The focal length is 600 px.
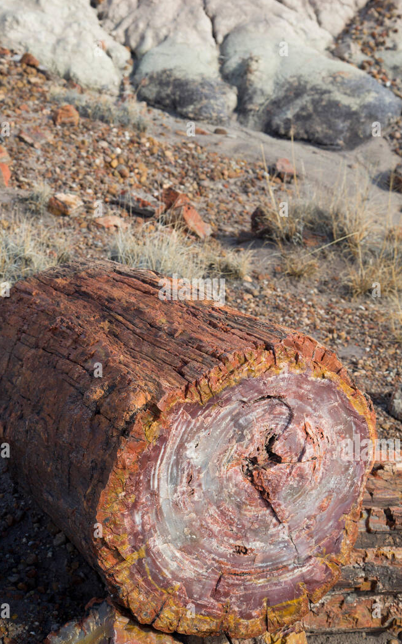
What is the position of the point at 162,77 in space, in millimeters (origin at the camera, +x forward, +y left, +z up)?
(9092, 587, 3718)

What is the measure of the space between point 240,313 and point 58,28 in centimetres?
826

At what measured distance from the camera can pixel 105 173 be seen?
21.4 ft

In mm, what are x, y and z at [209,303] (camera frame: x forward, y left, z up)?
(2436, -36, 75)

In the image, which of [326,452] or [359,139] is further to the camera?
[359,139]

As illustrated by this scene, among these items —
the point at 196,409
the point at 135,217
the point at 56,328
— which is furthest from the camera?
the point at 135,217

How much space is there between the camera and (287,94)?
29.9 ft

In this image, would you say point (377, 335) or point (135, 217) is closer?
point (377, 335)

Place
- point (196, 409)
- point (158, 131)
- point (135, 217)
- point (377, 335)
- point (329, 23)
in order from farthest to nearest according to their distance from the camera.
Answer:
1. point (329, 23)
2. point (158, 131)
3. point (135, 217)
4. point (377, 335)
5. point (196, 409)

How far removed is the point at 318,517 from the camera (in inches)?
82.8

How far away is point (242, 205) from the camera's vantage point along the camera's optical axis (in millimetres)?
6537

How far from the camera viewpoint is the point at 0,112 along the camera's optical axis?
713 centimetres

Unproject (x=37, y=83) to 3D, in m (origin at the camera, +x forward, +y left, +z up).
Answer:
(8.05, 2.20, 3.23)

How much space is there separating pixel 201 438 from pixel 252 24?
9.59 metres

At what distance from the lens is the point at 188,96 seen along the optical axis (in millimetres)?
8904

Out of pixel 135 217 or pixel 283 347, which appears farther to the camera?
pixel 135 217

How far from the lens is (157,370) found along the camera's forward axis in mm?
1925

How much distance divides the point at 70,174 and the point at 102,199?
1.95 feet

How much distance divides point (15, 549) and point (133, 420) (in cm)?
113

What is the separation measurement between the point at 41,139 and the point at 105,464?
5.80 meters

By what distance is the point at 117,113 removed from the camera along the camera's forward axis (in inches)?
304

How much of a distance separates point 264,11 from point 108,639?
10.4 metres

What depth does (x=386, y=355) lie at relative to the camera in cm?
431
